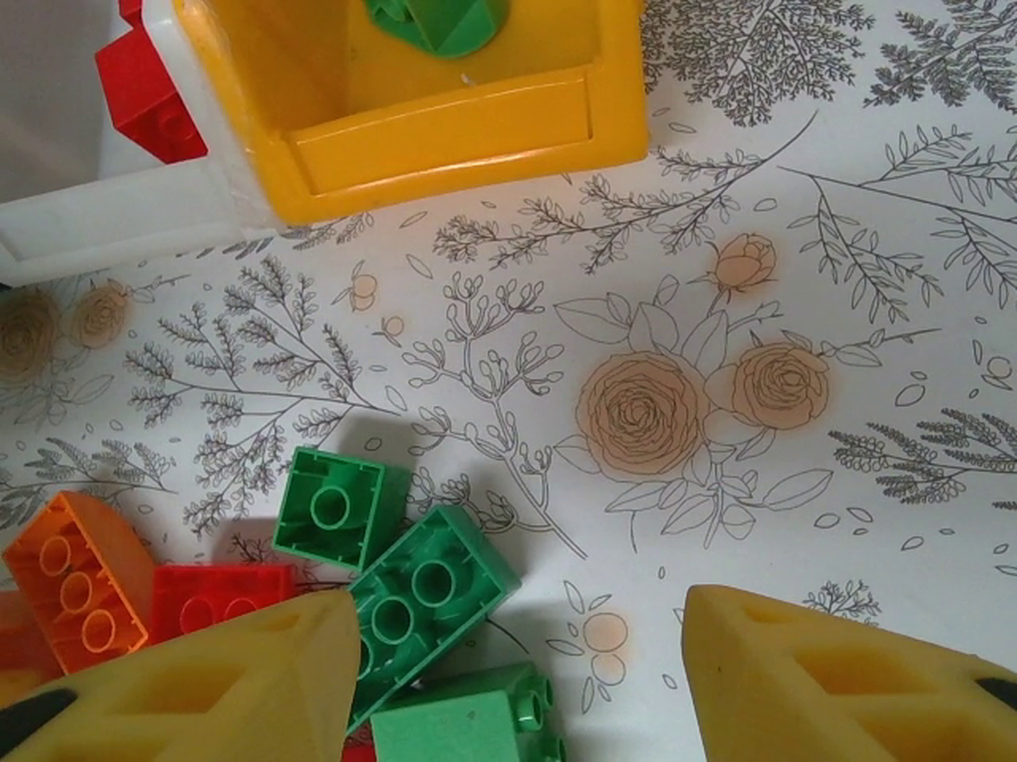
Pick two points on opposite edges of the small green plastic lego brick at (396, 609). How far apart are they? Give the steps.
Physical size: about 3.1 cm
Edge pixels: (365, 574), (438, 656)
Size in the image = sqrt((438 - 365)^2 + (656 - 574)^2) = 110 px
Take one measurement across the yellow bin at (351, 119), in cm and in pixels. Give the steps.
Physical size: about 12.1 cm
Edge pixels: (226, 112), (644, 112)
Size in the image = 644 - 226 = 418 px
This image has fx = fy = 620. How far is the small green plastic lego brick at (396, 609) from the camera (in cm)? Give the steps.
Distance = focal length * physical size / size in the image = 620 * 3.1 / 110 = 17.5 cm
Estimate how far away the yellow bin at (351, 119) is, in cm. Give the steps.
Distance = focal length * physical size / size in the image = 620 * 12.1 / 418 = 17.9 cm
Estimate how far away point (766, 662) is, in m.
0.07
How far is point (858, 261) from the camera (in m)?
0.18
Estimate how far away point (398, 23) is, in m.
0.23
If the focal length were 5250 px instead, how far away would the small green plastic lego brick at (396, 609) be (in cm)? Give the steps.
Distance = focal length * physical size / size in the image = 5250 * 3.1 / 110 = 148.0 cm
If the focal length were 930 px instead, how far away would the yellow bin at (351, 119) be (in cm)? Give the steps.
Distance = focal length * physical size / size in the image = 930 * 12.1 / 418 = 26.9 cm
